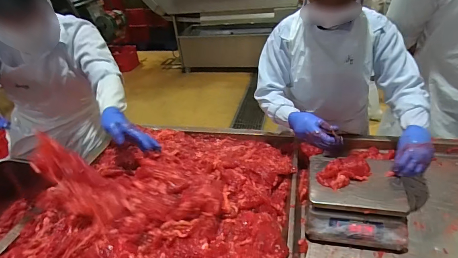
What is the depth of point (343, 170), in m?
0.781
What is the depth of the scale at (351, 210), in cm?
80.8
